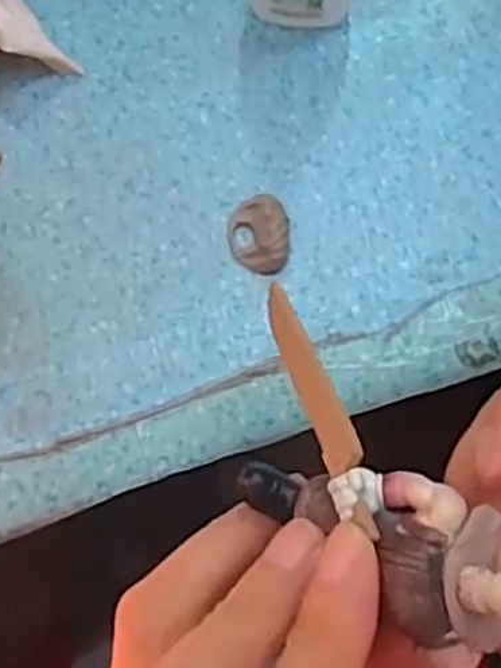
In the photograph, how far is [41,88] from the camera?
0.269 m

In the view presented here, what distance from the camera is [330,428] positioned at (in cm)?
17.5

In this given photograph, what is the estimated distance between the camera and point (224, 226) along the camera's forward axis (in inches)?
10.23

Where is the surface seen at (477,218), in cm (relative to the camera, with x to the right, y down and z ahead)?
(7.2, -3.6, 25.7)

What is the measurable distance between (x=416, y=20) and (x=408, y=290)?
9.3cm

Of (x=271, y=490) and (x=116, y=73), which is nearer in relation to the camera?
(x=271, y=490)

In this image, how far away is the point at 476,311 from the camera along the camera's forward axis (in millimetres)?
253

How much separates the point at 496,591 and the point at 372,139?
0.506 feet

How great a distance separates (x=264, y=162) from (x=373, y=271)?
5.0 cm

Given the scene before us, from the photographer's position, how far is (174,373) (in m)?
0.255

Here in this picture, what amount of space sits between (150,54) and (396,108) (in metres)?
0.085

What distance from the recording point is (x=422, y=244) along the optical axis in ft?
0.840

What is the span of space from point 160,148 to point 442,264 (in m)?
0.097

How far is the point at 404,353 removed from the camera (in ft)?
0.826

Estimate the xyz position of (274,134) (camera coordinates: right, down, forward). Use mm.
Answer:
(8, -65, 264)

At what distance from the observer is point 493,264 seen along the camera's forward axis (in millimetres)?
255

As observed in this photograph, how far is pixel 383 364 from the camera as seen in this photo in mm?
251

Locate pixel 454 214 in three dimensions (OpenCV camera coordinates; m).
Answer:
(0.064, -0.038, 0.257)

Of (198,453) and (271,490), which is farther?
(198,453)
